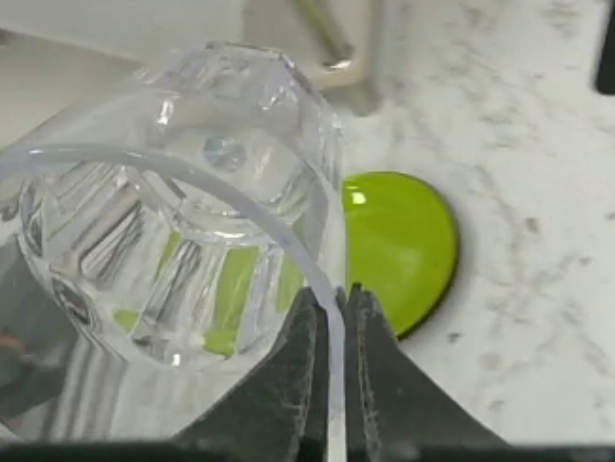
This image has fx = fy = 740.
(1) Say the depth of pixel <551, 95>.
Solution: 57.5 centimetres.
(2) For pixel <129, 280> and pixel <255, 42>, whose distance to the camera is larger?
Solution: Pixel <255, 42>.
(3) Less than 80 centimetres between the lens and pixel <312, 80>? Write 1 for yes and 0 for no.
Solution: 1
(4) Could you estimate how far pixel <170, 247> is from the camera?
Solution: 19.7 centimetres.
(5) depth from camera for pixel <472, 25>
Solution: 65.3 centimetres.
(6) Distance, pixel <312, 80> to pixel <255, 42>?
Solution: 8.6 centimetres.
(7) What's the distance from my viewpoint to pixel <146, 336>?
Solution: 18.8 centimetres.
